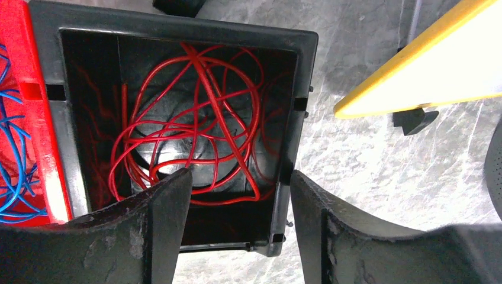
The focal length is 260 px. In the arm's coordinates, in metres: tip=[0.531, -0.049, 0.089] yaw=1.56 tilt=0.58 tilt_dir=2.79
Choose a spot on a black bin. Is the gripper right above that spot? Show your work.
Black bin: at (102, 45)
Spot straight below the gripper: (238, 170)
Gap right in the picture ~ -0.071 m
Gap up in the picture ~ 0.070 m
Picture right, in the arm's axes = (cos(yaw), sin(yaw)) = (cos(1.56), sin(1.56)) = (0.011, 1.000)
Picture up, in the arm's axes = (-sin(yaw), cos(yaw)) = (-1.000, 0.011)
Move = gap right * picture right + gap up * picture up = -0.071 * (0.011, 1.000) + 0.070 * (-1.000, 0.011) = (-0.071, -0.070) m
Goal = tip + move = (0.531, -0.049) + (-0.071, -0.070) = (0.460, -0.119) m
Distance to move = sqrt((-0.071)**2 + (-0.070)**2) = 0.100 m
Lined up (within 0.02 m)? 0.100 >= 0.02, so no
